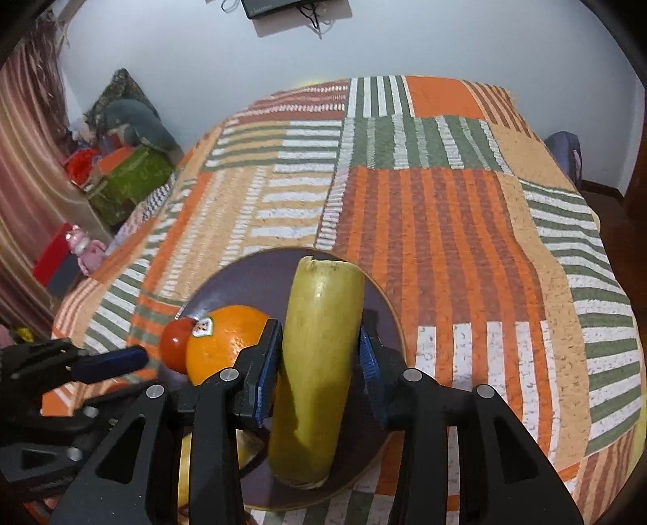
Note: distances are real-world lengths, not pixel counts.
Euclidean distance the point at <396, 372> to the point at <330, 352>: 28 millimeters
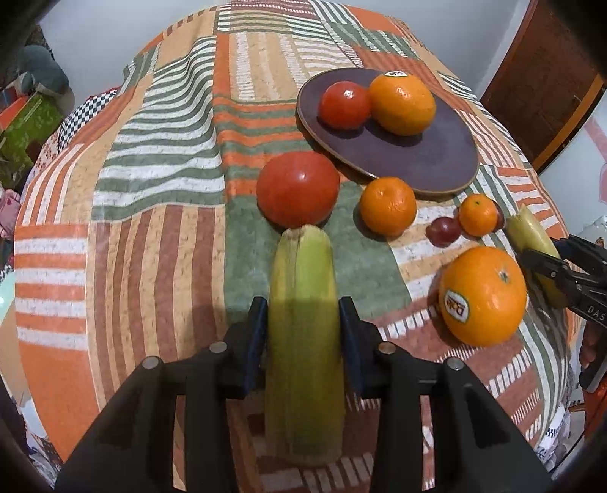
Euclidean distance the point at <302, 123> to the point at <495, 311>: 192 millimeters
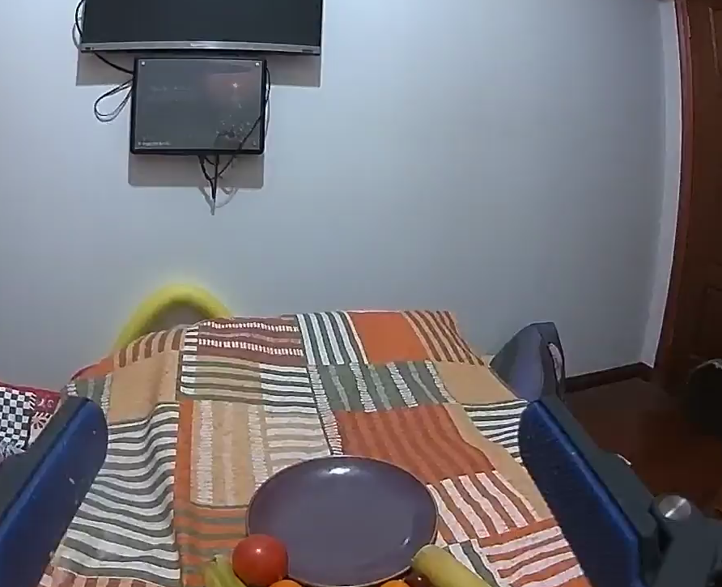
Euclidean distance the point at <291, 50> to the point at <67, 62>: 699 millimeters
